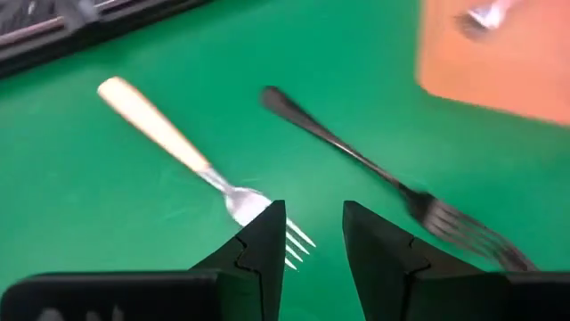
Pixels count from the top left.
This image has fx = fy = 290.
Split the photo with one vertical cut so the cream-handled fork @ 246,201 and the black fork @ 454,226 land in different parts: is the cream-handled fork @ 246,201 in the right or left part? Answer in JSON.
=> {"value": "left"}
If the black fork @ 454,226 were knocked directly away from the cream-handled fork @ 246,201, would it slide toward the right or left edge of the picture? Answer in JSON.
=> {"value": "right"}
